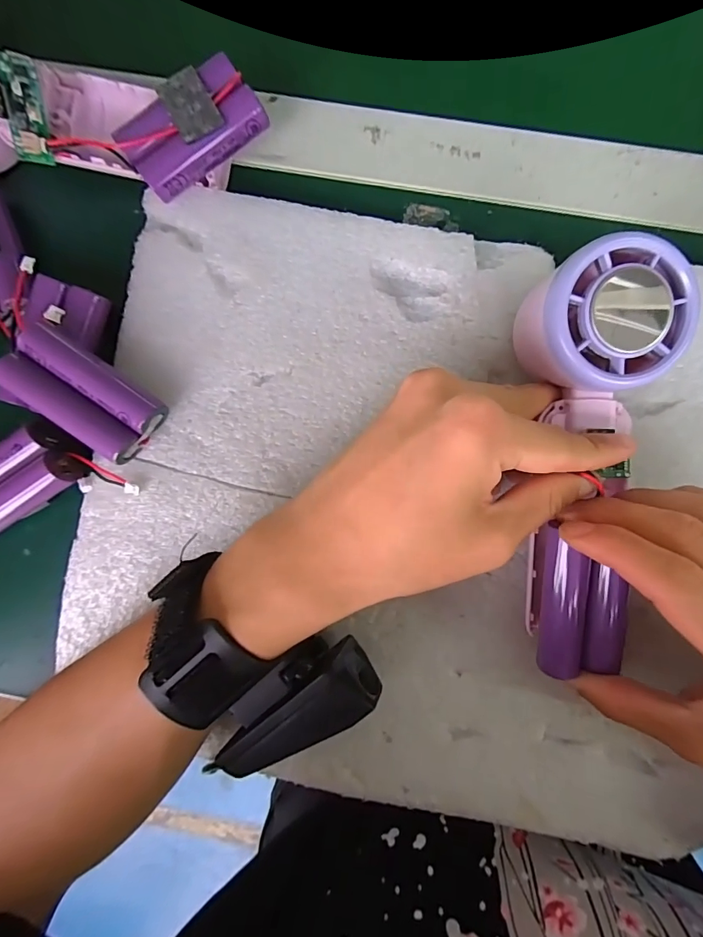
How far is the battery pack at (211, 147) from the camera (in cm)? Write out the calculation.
Endpoints: (134, 170), (243, 82)
Actual size: about 6.8 cm
Apparent size = sqrt((243 - 134)^2 + (170 - 82)^2) = 140 px
Focal length: about 430 px
Depth = focal length * actual size / apparent size = 430 * 6.8 / 140 = 20.9 cm
